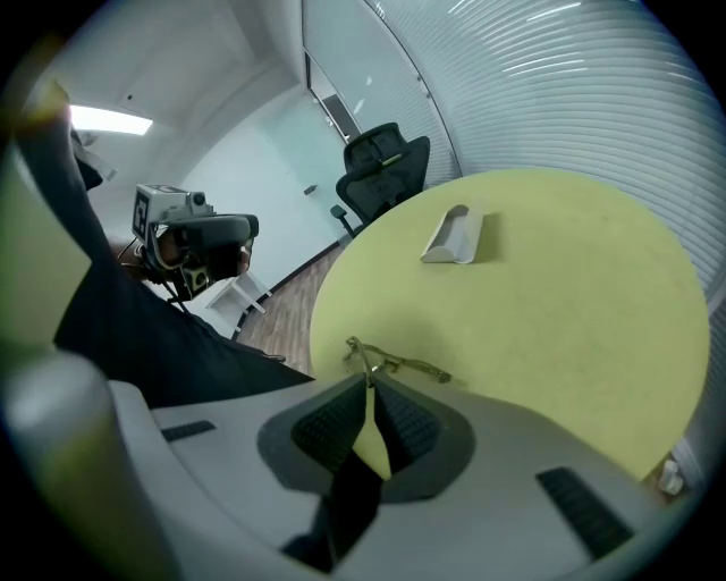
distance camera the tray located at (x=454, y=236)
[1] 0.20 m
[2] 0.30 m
2
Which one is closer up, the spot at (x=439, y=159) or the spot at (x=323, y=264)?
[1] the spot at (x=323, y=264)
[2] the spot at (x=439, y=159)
2
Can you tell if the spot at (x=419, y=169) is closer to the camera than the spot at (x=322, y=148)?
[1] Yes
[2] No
1
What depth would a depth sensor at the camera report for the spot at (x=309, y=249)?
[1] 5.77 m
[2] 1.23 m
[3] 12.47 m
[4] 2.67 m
4
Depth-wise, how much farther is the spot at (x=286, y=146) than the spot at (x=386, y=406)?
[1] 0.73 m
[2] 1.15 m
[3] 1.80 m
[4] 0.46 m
3
